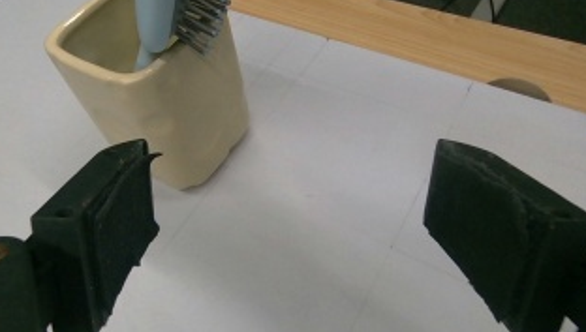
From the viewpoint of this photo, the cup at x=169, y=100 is 20.5cm away.
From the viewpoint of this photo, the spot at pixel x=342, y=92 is 31.7cm away.
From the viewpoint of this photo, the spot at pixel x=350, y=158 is 28.2cm away.
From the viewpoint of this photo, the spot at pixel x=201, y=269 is 24.4cm away.
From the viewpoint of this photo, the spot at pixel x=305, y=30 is 39.5cm away.
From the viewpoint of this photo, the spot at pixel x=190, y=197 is 27.2cm away.
